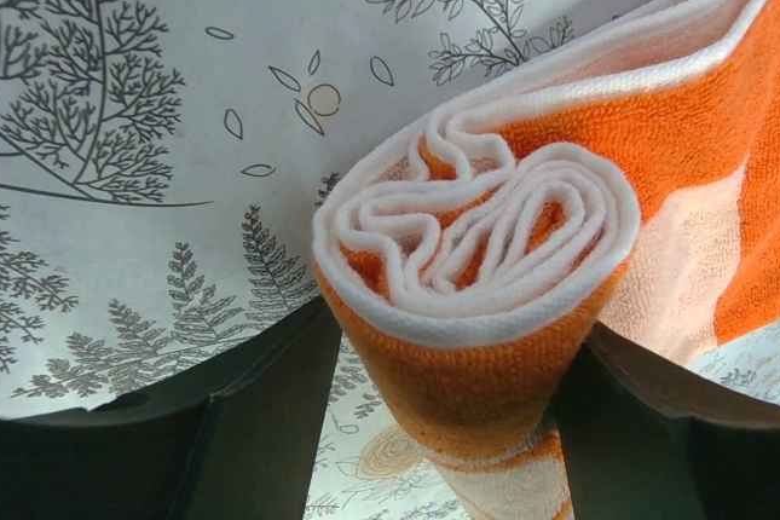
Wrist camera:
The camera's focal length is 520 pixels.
How far are the pincers' tips from the orange towel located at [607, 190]?
(A) 6.3 inches
(B) 2.4 inches
(C) 3.9 inches
=> (B)
